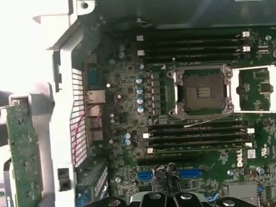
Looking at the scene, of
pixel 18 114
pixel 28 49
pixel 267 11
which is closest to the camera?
pixel 267 11

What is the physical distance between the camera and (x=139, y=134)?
36.1cm

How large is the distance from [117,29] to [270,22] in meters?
0.21

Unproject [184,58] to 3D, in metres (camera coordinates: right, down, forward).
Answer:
(0.067, -0.064, 0.354)

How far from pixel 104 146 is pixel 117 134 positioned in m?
0.03

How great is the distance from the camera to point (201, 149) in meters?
0.36

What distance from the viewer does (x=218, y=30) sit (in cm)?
34.8

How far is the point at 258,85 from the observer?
1.157 ft

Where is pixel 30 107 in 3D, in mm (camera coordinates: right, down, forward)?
(-143, 5, 340)

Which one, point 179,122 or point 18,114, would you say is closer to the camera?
point 18,114

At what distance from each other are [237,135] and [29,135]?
289 mm

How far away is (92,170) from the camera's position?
0.31 meters

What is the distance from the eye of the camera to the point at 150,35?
0.35m

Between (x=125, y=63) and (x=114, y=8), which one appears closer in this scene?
(x=114, y=8)

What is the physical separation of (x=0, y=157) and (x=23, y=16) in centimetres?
21.3

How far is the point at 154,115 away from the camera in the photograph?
35.5 cm

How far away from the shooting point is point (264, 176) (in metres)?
0.36

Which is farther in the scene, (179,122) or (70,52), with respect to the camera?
(179,122)

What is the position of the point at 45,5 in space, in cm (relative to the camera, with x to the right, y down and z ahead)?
(-7.6, -8.1, 21.0)

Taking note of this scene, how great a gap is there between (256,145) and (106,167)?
0.723 ft

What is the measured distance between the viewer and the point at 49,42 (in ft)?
0.71

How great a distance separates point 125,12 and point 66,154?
6.37 inches

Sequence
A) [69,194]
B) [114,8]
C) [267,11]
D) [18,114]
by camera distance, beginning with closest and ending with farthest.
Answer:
[69,194] < [114,8] < [267,11] < [18,114]
